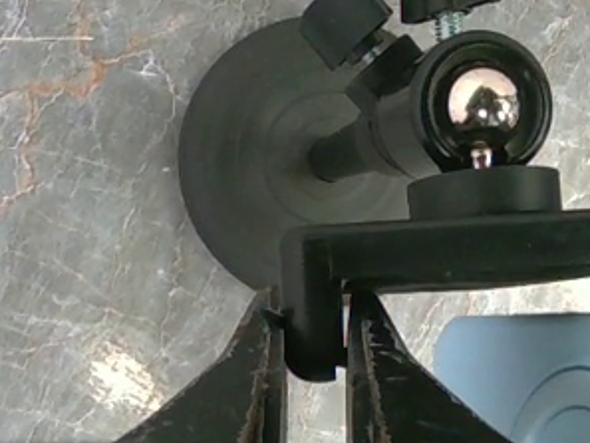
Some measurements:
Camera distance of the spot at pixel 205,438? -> 8.1 centimetres or so.
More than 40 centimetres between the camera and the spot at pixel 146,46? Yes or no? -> no
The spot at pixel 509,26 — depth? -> The spot at pixel 509,26 sits about 31.8 centimetres away.
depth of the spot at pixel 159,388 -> Looks like 30.4 centimetres.
